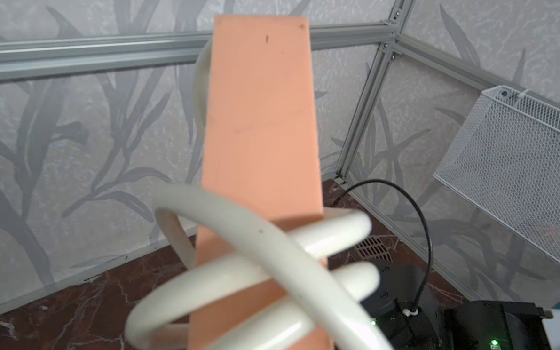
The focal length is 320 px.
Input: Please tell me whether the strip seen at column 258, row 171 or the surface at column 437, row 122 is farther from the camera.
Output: surface at column 437, row 122
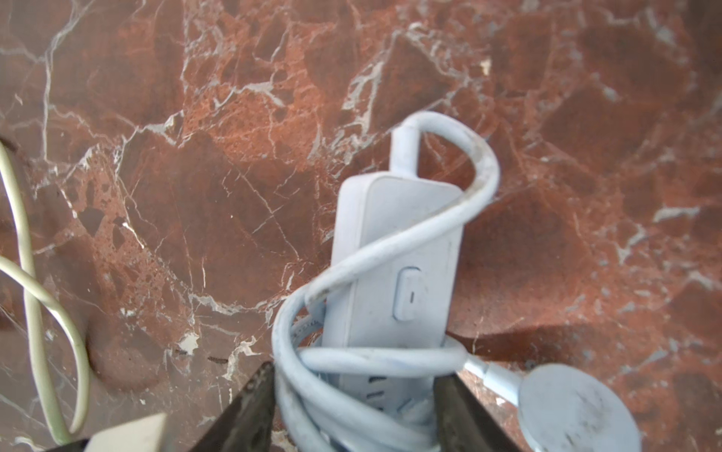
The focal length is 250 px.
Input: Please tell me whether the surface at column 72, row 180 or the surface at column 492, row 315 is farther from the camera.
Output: surface at column 72, row 180
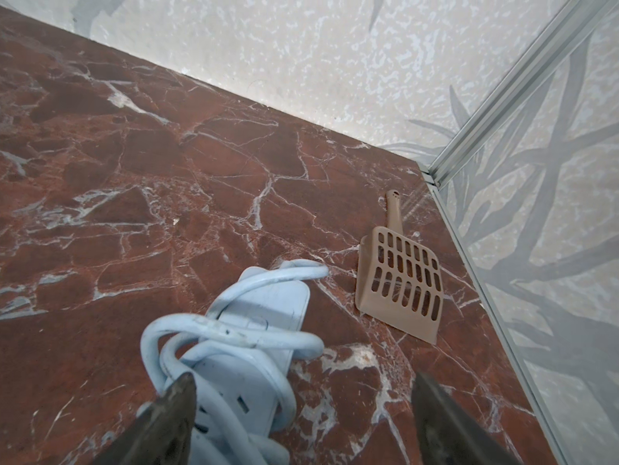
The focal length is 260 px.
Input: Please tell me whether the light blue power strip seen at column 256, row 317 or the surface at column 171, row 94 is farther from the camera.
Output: surface at column 171, row 94
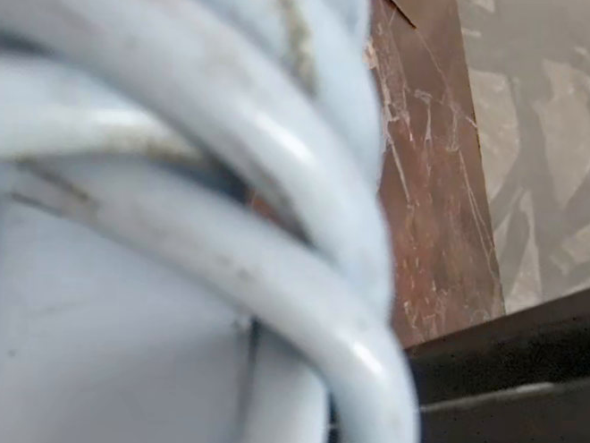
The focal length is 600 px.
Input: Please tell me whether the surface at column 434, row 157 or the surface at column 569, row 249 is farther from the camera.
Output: surface at column 569, row 249
